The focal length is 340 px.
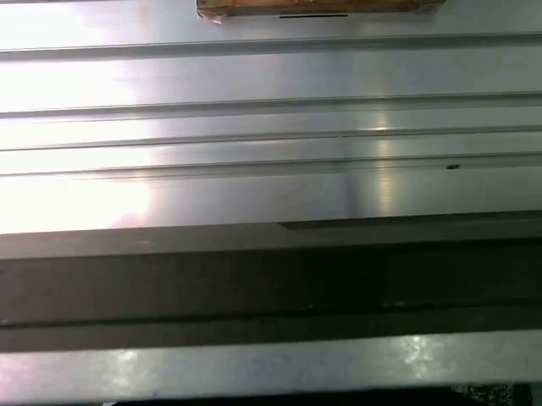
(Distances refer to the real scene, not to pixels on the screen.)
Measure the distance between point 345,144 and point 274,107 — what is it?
0.172 feet

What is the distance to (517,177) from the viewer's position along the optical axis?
0.760 feet

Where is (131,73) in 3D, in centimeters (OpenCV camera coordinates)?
(-9.0, -8.7, 21.7)

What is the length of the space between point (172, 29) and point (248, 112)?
74 millimetres

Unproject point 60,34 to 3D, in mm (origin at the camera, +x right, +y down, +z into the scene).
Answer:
(-136, -113, 217)

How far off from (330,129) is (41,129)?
19.0 centimetres

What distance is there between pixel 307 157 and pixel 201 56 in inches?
3.78

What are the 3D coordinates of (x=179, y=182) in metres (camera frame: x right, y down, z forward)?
(-0.060, -0.016, 0.226)

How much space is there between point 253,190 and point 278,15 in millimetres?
116

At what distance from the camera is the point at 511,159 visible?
0.230 meters

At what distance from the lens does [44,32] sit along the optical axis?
0.217m

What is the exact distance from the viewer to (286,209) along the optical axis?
22.9 cm

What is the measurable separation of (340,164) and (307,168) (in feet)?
0.072

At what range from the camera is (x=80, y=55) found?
21.7 centimetres

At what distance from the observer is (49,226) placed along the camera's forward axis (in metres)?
0.225

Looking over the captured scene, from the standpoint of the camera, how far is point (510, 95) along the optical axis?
0.220 meters

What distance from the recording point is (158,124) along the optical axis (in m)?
0.219

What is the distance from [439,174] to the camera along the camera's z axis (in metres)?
0.232
